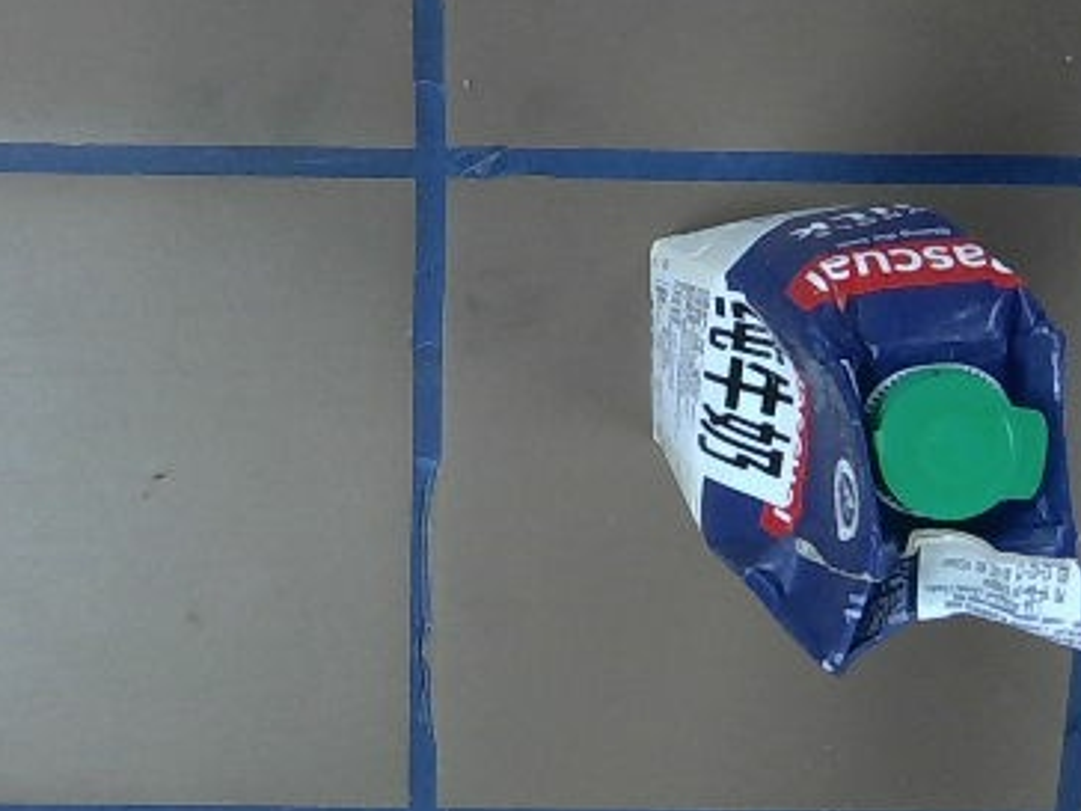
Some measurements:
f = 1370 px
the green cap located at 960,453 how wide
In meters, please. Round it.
About 0.03 meters, judging by the image.

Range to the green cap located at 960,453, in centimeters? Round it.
Somewhere near 28 centimeters.

